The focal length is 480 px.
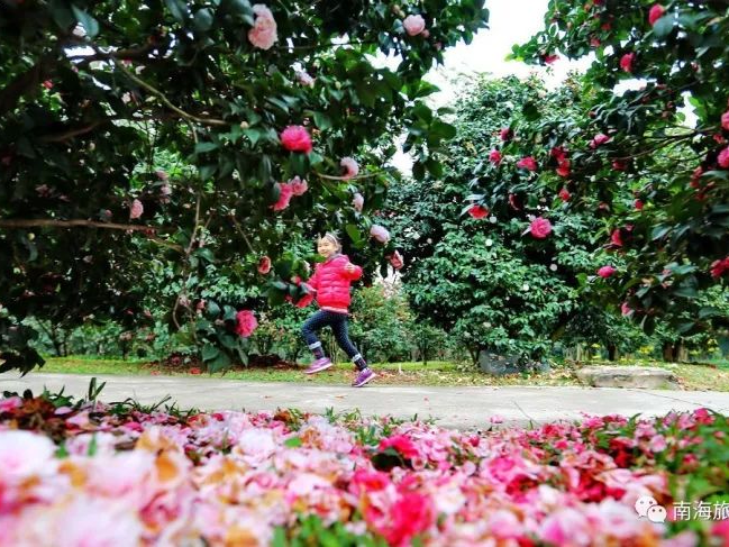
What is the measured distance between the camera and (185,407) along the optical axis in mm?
3022

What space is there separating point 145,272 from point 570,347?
275 inches

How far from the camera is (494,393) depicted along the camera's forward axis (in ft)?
12.3

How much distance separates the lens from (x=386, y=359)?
8251mm

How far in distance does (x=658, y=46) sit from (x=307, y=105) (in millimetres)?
1299

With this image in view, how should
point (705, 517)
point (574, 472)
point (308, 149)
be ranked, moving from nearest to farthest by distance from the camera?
point (705, 517)
point (574, 472)
point (308, 149)

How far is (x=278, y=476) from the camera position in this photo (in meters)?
0.88

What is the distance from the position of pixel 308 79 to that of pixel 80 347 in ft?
27.6

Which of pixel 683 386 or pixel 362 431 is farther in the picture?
pixel 683 386

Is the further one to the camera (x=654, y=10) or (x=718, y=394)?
(x=718, y=394)

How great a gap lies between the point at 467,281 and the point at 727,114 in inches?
171

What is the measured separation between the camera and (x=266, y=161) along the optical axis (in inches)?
52.2

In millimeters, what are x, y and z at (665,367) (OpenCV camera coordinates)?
(4385, 1374, 6923)

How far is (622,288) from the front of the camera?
1.98m

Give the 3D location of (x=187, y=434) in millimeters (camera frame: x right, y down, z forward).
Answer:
(-515, 467, 1412)

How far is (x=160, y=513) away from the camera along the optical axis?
0.64m

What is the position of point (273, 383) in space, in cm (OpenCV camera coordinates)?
(-86, 104, 456)

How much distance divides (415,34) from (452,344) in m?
5.23

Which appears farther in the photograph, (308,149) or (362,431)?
(362,431)

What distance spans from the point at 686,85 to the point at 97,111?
220 centimetres

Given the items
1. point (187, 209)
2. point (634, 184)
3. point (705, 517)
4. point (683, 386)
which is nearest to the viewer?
point (705, 517)

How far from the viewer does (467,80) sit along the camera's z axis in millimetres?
6599

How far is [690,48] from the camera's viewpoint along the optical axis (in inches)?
60.6
